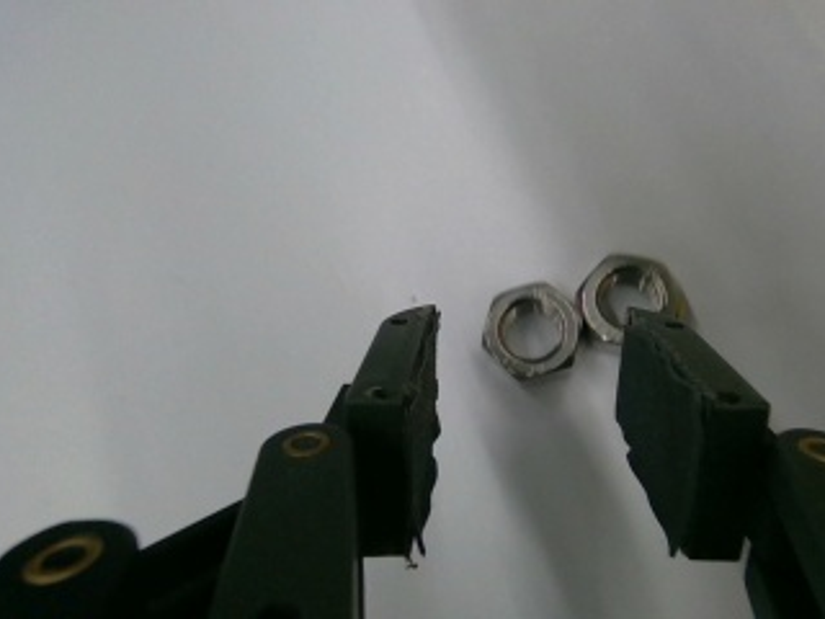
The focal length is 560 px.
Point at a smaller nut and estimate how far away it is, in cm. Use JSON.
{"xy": [537, 297], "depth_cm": 12.7}
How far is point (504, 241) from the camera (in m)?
0.141
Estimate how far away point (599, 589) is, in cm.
11.8
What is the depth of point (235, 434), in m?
0.137
